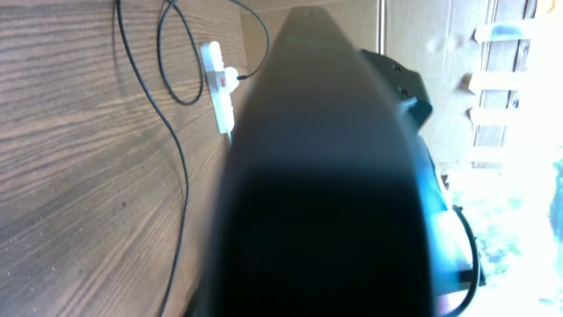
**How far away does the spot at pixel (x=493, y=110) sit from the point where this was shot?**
91.8 cm

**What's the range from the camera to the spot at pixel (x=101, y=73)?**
33.7 cm

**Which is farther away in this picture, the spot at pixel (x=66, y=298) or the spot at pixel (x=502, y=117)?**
the spot at pixel (x=502, y=117)

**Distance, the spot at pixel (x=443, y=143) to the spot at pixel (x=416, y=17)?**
42.4 cm

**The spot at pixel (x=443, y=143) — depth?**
97.9 cm

